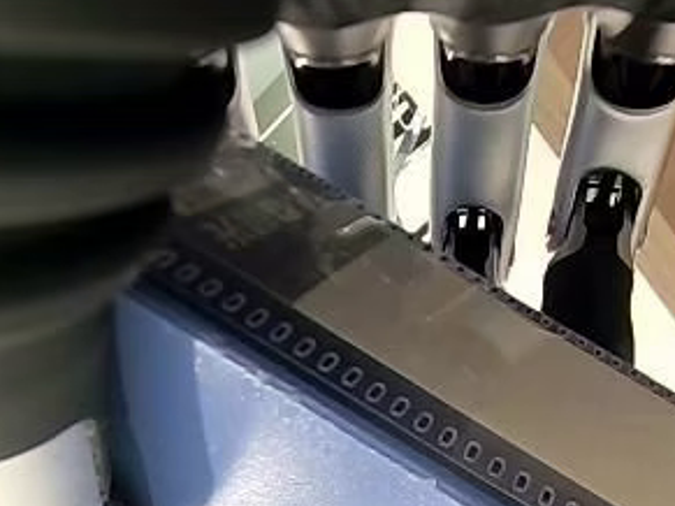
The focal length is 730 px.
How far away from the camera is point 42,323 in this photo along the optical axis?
0.063m

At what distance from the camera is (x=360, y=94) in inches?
5.72

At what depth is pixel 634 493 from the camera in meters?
0.130

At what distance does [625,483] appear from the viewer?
0.423 feet

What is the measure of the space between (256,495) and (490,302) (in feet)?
0.159

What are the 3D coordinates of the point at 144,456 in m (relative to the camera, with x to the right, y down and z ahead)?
(-0.025, 0.026, 0.091)

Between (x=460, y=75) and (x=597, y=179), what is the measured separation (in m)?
0.032

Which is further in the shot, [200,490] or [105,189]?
[200,490]

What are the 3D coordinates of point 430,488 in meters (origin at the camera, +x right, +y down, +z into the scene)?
(0.013, 0.033, 0.099)

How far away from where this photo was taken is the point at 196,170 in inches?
2.73

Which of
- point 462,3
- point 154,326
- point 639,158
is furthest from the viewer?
point 639,158

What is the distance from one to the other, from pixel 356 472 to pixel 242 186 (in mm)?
44

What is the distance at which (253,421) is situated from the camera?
0.084 metres

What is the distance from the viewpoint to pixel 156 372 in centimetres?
8.4

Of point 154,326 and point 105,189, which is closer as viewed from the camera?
point 105,189

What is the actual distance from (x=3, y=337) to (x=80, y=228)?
0.012 m

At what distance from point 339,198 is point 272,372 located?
1.71 inches

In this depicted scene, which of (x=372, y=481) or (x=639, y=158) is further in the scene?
(x=639, y=158)

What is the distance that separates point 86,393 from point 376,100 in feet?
0.301

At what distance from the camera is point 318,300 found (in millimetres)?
99

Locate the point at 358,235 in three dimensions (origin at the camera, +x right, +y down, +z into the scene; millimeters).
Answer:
(3, -2, 114)

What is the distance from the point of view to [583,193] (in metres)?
0.142

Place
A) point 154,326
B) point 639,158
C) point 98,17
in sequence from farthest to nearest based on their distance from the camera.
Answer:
1. point 639,158
2. point 154,326
3. point 98,17
